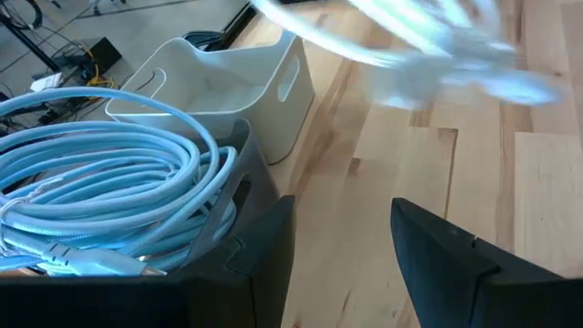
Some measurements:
- the white bin at 226,85 left-right relation to gripper: left
- the white bin at 226,85 along-axis offset from fingertips: 13in
